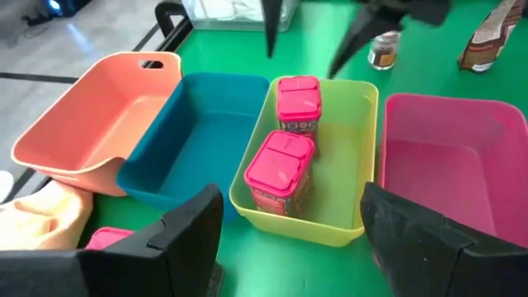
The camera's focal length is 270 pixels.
Of the blue tray at [187, 153] and the smoked paprika tin at [277, 174], the one closer to the gripper's fingertips is the smoked paprika tin.
